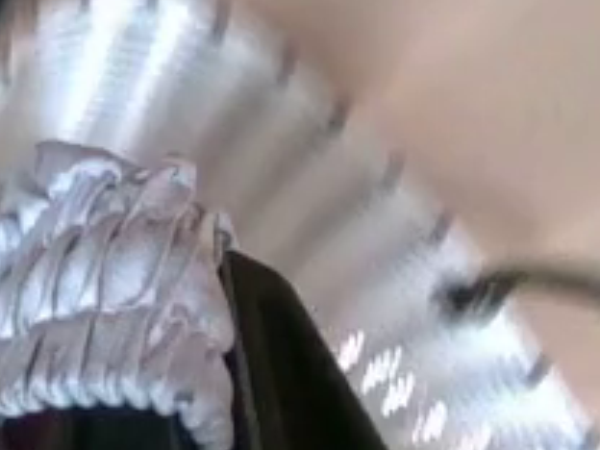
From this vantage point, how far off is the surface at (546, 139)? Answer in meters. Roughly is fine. 0.67 meters
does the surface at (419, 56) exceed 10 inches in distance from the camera yes
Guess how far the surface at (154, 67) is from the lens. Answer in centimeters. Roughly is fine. 51 centimeters
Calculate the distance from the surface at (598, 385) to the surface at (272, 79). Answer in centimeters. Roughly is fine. 51 centimeters
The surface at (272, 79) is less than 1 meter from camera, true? yes
